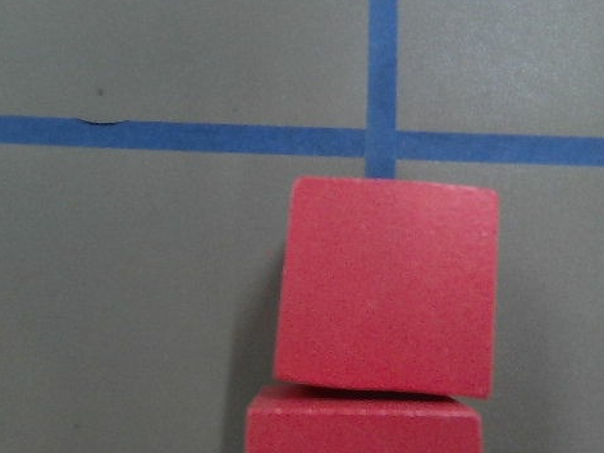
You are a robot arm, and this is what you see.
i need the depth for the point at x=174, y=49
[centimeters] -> 20.8 centimeters
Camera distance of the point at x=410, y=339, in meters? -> 0.135 meters
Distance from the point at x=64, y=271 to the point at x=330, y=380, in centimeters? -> 10.6 centimeters
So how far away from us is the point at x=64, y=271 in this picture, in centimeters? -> 19.4 centimeters
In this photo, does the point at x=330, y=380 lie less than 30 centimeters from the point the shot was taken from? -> yep
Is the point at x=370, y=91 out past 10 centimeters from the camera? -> yep
